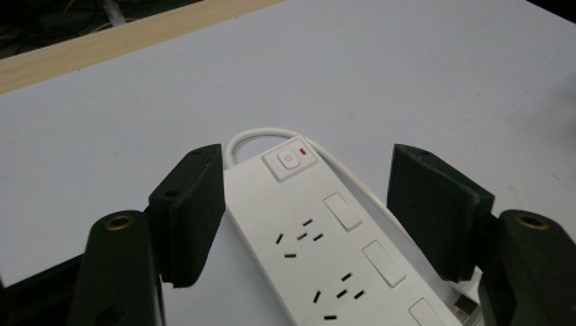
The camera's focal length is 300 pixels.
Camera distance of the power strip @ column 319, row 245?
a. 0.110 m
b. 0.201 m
b
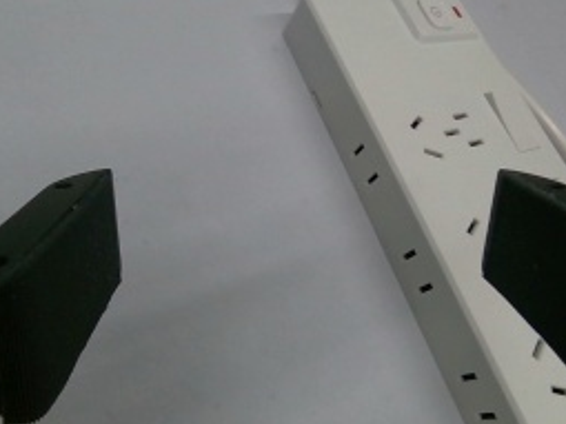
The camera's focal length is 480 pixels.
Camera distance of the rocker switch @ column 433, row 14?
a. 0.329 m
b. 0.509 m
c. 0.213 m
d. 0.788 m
c
